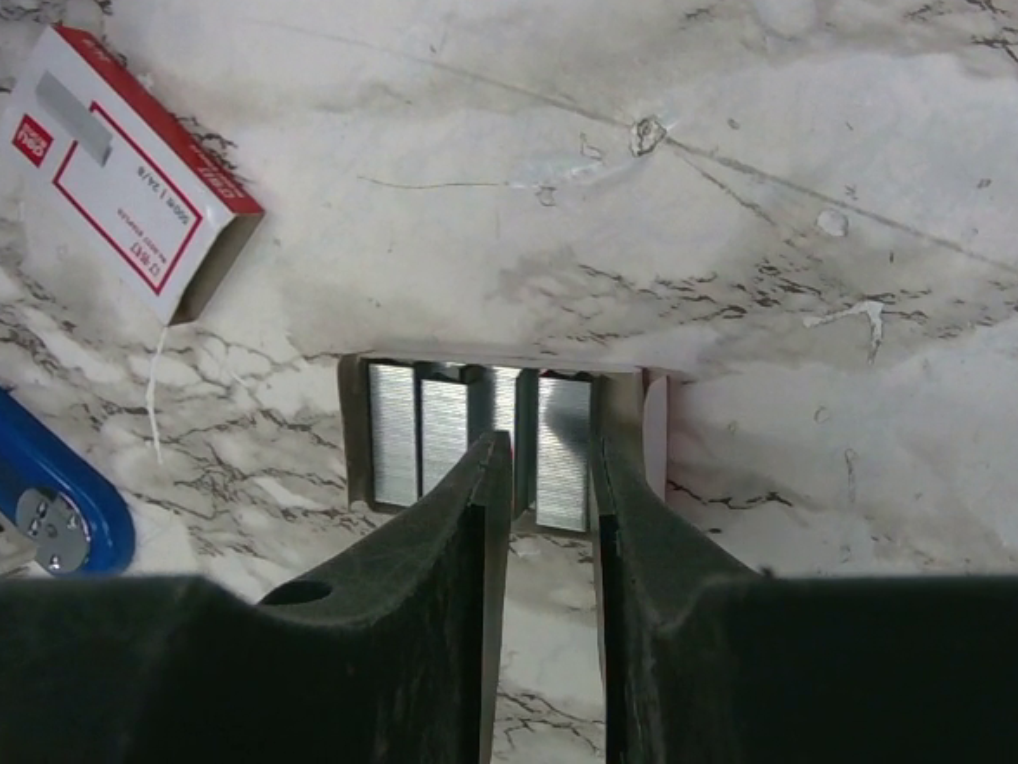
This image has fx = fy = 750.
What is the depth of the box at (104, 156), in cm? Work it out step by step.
True size ≈ 7.1 cm
Endpoints: (21, 73), (224, 276)
Apparent size = √((224 - 21)² + (276 - 73)²) = 287 px
Distance from the camera = focal length × true size / apparent size = 750 × 7.1 / 287 = 18.6 cm
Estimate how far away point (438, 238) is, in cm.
17.4
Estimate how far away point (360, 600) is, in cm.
6.9
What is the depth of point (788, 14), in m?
0.143
